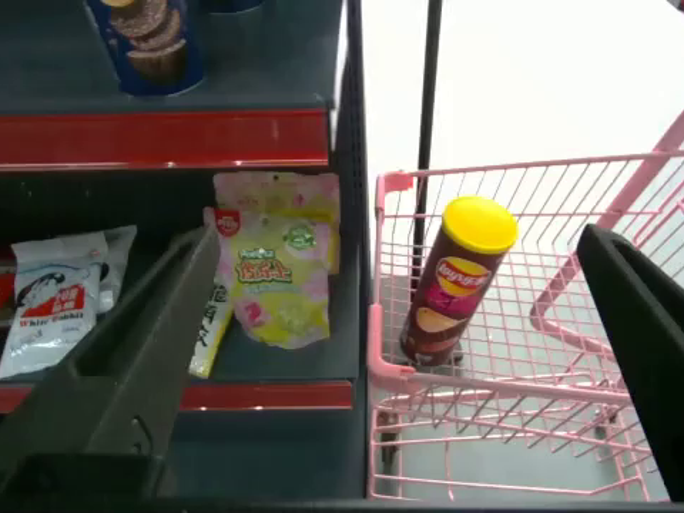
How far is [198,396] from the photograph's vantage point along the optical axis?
67.4 centimetres

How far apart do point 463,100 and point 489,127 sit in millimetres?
226

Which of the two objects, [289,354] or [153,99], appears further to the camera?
[289,354]

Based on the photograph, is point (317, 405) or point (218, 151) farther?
point (317, 405)

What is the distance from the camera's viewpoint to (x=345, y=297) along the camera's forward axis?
0.738m

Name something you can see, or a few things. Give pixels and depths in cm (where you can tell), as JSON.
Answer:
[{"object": "pink wire cart", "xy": [647, 244]}, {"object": "yellow lid", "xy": [480, 224], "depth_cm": 41.6}]

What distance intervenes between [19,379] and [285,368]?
0.379 meters

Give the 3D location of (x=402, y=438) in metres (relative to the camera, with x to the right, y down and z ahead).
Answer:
(0.129, 0.389, 1.006)

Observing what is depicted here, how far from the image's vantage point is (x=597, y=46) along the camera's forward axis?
2.434 meters

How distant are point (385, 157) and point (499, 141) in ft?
1.619

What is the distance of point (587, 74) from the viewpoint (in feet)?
7.417

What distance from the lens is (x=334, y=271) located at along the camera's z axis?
0.726m

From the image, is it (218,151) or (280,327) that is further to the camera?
(280,327)

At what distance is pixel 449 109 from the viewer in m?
2.116

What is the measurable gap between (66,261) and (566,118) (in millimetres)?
1998

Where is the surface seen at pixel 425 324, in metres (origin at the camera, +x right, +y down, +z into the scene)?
(0.088, 0.072, 0.497)

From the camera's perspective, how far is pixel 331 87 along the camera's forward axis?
35.5cm

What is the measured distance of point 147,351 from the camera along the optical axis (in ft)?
0.281
